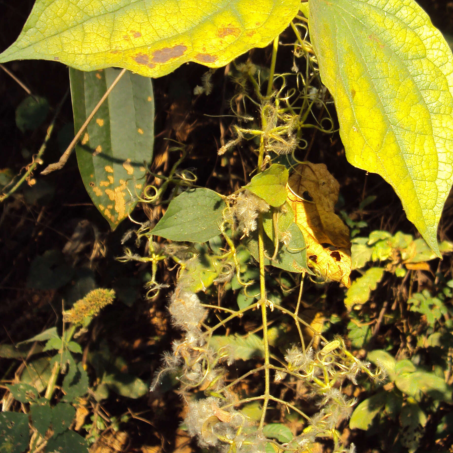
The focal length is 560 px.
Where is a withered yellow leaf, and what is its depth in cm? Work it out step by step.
Pixel: (321, 220)
Opposite edges: (303, 164), (344, 285)
Size in the image = √((344 − 303)² + (285 − 164)²) = 128 px
True size ≈ 4.5 cm
Depth = focal length × true size / size in the image = 560 × 4.5 / 128 = 19.7 cm
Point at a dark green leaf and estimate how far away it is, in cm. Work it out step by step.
Pixel: (113, 138)
Opposite edges: (110, 68), (117, 223)
Size in the image = √((117 − 110)² + (223 − 68)²) = 155 px
True size ≈ 6.2 cm
Depth = focal length × true size / size in the image = 560 × 6.2 / 155 = 22.4 cm
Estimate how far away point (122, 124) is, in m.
0.23
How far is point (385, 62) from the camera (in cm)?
15.9
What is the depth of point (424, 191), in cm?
14.5
